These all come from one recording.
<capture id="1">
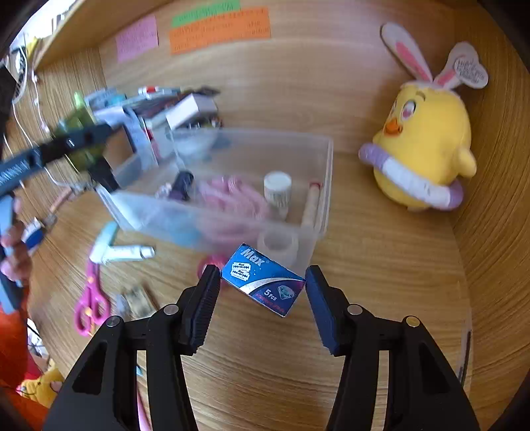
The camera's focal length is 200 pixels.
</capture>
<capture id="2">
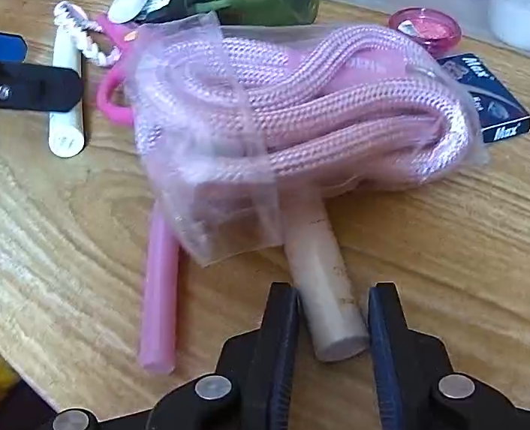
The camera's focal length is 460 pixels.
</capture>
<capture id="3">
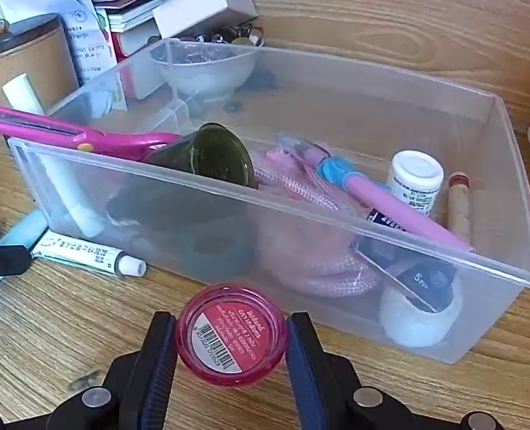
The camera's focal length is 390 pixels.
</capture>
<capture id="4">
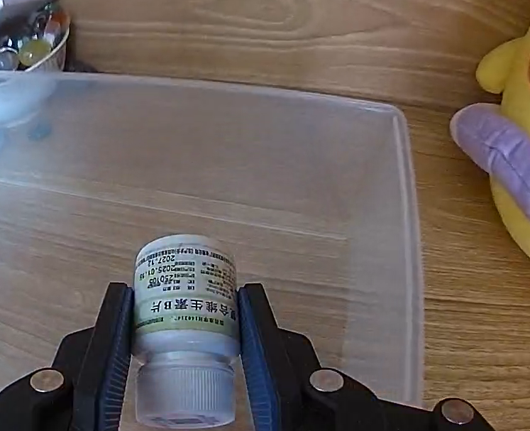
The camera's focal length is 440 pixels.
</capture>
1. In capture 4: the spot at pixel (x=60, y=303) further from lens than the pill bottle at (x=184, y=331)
Yes.
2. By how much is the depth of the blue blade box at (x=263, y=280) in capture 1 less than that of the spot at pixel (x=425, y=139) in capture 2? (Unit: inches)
1.1
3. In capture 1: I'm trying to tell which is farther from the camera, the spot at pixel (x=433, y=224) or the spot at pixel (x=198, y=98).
spot at pixel (x=198, y=98)
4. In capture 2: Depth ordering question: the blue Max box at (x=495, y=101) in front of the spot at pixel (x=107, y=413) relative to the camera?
No.
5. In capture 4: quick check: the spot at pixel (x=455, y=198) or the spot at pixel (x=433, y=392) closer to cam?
spot at pixel (x=433, y=392)
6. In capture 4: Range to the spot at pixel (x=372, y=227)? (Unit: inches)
7.8
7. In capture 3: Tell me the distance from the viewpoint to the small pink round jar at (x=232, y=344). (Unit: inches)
4.6
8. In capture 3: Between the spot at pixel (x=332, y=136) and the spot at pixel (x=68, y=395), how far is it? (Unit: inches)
9.6
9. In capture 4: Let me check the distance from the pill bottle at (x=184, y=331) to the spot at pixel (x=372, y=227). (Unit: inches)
4.8
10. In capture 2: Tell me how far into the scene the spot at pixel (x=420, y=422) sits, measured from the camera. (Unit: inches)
2.8
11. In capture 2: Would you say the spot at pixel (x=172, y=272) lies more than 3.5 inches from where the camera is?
Yes.
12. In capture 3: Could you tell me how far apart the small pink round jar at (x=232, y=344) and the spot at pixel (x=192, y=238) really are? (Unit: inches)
2.7
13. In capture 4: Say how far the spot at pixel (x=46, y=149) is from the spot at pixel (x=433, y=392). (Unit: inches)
9.4
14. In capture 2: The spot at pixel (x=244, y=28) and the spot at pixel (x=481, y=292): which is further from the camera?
spot at pixel (x=244, y=28)
